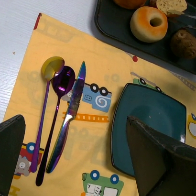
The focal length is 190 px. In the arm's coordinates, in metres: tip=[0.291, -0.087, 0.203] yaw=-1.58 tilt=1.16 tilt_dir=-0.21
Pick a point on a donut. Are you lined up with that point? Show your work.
Donut: at (148, 24)
Going straight down, the gripper lands at: (33, 132)
Gap right in the picture ≈ 0.226 m
Gap up in the picture ≈ 0.238 m
Picture right, in the arm's axes = (cos(yaw), sin(yaw)) = (cos(-1.58), sin(-1.58)) = (-0.009, -1.000)
Picture up, in the arm's axes = (-sin(yaw), cos(yaw)) = (1.000, -0.009)
Move = gap right * picture right + gap up * picture up = 0.226 * (-0.009, -1.000) + 0.238 * (1.000, -0.009) = (0.236, -0.228) m
Goal = tip + move = (0.291, -0.087) + (0.236, -0.228) = (0.527, -0.315) m
Length of the move = sqrt(0.236^2 + (-0.228)^2) = 0.328 m
Lined up (within 0.02 m)? 0.328 >= 0.02, so no
